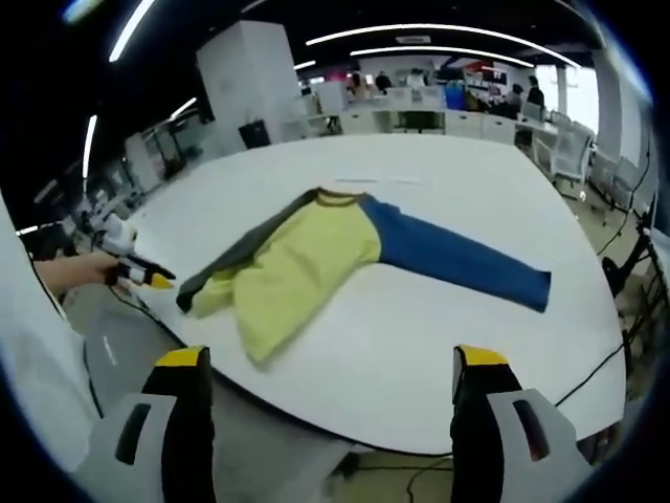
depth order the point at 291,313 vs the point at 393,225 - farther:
the point at 393,225
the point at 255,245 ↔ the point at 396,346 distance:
31.4 centimetres
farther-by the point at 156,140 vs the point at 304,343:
333.9 centimetres
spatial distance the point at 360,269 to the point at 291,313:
13.1 centimetres
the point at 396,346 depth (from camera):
24.6 centimetres
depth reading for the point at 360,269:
35.5 centimetres
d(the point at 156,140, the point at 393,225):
601.2 centimetres
